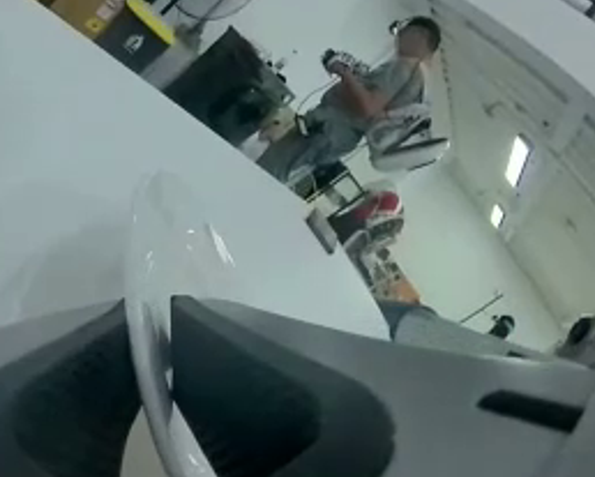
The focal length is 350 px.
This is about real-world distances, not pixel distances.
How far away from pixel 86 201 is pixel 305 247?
0.40 metres

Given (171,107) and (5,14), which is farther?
(171,107)

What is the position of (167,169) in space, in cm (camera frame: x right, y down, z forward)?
(-11.4, -6.0, 29.8)

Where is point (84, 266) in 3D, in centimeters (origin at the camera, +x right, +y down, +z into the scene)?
(-10.5, 2.0, 16.0)

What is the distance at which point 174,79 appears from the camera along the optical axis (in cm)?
240.7

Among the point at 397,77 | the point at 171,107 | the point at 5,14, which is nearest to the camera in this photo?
the point at 5,14

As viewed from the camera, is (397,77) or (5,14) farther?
(397,77)

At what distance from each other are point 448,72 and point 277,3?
2.79m

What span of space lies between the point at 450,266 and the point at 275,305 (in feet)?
19.20

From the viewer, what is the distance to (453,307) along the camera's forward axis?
18.480 feet

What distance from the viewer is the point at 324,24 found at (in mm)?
2915

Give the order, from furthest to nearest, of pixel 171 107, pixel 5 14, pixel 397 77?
1. pixel 397 77
2. pixel 171 107
3. pixel 5 14

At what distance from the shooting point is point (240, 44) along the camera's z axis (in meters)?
2.18

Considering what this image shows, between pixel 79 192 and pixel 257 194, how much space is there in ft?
1.07

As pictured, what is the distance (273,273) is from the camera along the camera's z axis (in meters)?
0.39

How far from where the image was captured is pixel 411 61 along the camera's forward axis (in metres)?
1.80

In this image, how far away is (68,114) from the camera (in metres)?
0.20

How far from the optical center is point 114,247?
18.8cm

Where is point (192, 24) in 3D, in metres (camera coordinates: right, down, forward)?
(-0.689, -1.585, 2.206)

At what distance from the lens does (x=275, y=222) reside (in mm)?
497

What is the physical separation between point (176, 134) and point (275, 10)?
276.6cm

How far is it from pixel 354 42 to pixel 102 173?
3718 mm
